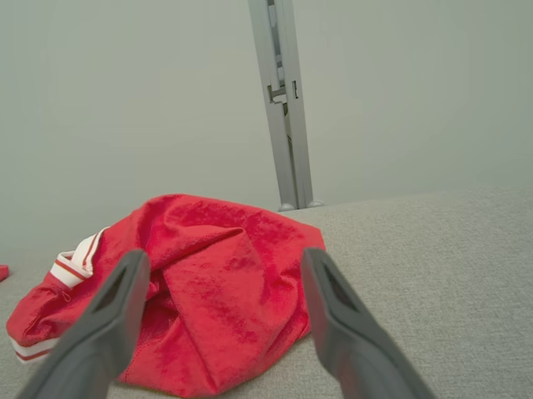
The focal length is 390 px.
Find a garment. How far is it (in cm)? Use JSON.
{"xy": [227, 319], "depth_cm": 28.8}
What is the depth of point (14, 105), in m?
0.91
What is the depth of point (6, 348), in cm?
38.1
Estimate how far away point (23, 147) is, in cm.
95.7
